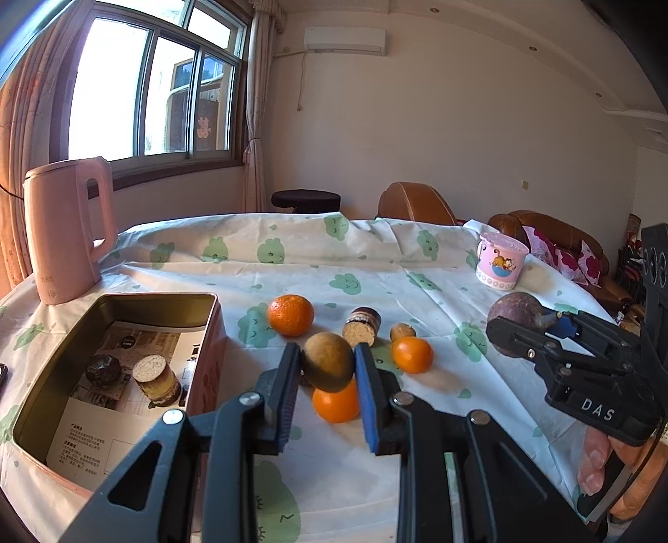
Measured from the camera, the spot at pixel x=138, y=364 is 0.15 metres away.
The camera sees the spot at pixel x=413, y=110 at a depth of 1.93 metres.
The distance from the camera to the spot at pixel x=362, y=147 is 2.19 metres.
The spot at pixel x=443, y=145 is at a depth of 2.04 metres.
Measured from the camera, the spot at pixel x=465, y=282 is 0.40 metres away.
Going straight from the spot at pixel x=403, y=105 to the spot at pixel x=443, y=145 covers 0.55 metres.
Comparing the spot at pixel x=403, y=105 with the spot at pixel x=269, y=149, the object at greater depth is the spot at pixel x=269, y=149.
The vector from the spot at pixel x=413, y=110 to the spot at pixel x=362, y=147 has a length of 0.65 metres.
